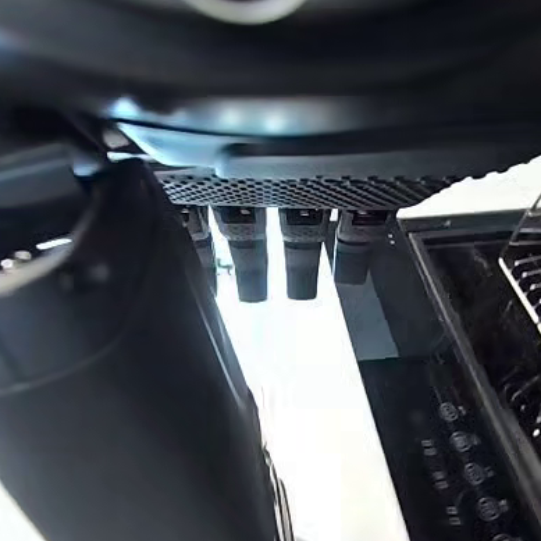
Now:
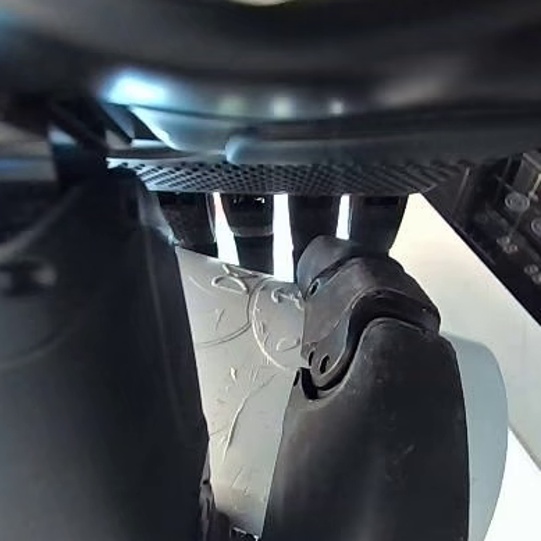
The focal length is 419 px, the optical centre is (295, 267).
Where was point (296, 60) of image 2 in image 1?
moved
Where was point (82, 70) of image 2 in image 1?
on the gripper
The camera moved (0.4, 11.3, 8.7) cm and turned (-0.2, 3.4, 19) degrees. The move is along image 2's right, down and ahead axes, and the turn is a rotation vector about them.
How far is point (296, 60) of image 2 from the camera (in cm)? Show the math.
Match in image 1: it moved, so can't triangulate
Depth ≈ 4.9 cm
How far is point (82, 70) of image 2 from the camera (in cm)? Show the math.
Match in image 1: it moves with the camera, so can't triangulate
Depth ≈ 4.8 cm
